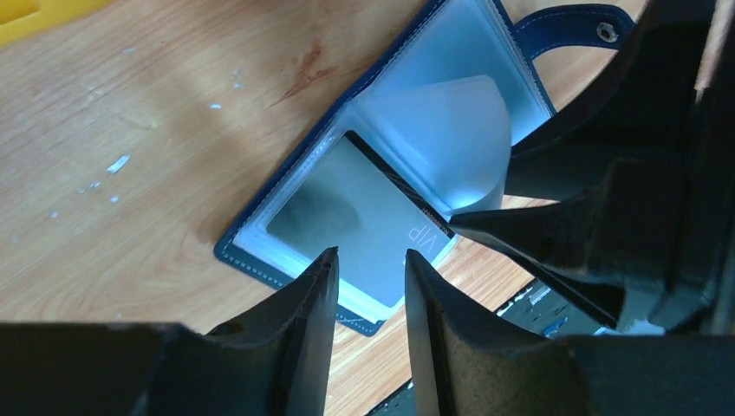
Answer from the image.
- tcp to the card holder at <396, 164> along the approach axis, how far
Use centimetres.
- approx. 3.8 cm
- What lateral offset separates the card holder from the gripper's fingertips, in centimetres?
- right by 1.1 cm
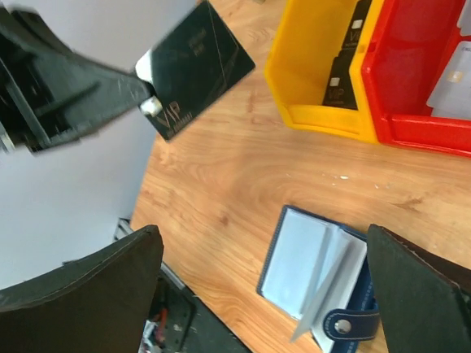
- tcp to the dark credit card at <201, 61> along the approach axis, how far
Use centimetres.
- approx. 12.8 cm
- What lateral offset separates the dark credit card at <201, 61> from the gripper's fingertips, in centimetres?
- left by 3.5 cm
